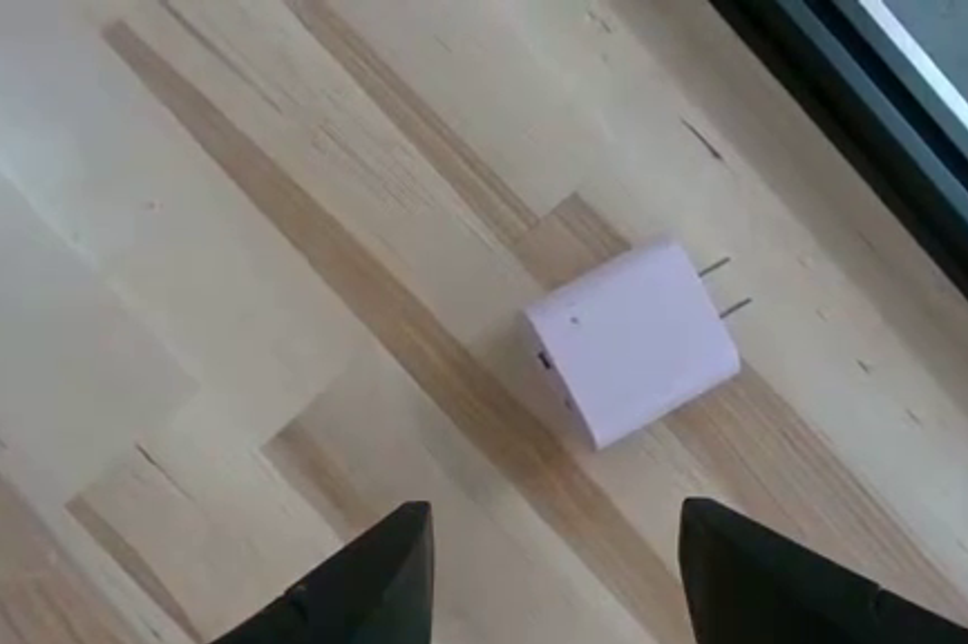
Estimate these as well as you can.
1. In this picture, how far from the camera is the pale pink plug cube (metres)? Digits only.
0.18
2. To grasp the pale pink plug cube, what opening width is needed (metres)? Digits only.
0.05
